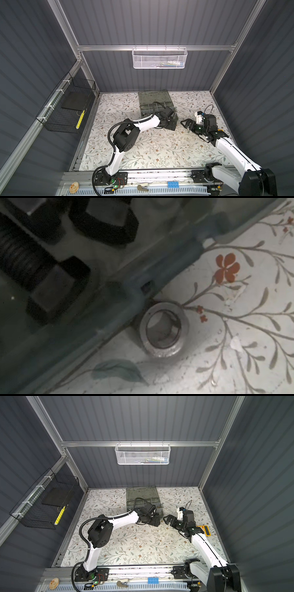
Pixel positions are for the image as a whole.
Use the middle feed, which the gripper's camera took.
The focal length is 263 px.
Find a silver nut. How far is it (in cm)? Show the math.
Position in the image: (163, 329)
Edge pixels: (139, 338), (187, 321)
Apparent size = √((187 − 139)² + (338 − 321)²) = 51 px
Real size ≈ 2.4 cm
Depth = focal length × real size / apparent size = 263 × 2.4 / 51 = 12.4 cm
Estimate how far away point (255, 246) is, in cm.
14.6
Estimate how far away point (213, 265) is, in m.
0.14
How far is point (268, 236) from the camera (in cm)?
14.8
